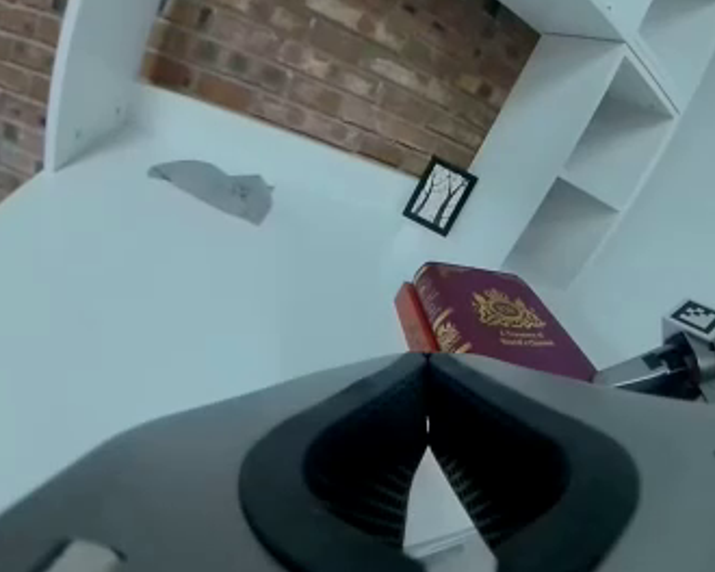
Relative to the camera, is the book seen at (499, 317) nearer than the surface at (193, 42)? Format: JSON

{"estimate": true}

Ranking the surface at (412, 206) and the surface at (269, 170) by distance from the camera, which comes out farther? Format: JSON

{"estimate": "surface at (412, 206)"}

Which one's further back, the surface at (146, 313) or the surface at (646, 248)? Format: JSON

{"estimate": "surface at (646, 248)"}

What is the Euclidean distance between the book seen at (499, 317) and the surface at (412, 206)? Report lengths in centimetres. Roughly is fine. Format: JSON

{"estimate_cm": 41}

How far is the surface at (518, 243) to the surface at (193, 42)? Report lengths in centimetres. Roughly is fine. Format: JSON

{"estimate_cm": 92}

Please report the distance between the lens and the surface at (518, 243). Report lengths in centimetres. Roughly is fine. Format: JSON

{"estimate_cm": 84}

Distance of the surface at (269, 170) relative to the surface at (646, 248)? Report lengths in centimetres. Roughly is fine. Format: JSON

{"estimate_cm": 106}

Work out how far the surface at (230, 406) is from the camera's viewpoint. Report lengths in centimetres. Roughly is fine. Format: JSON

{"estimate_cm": 8}

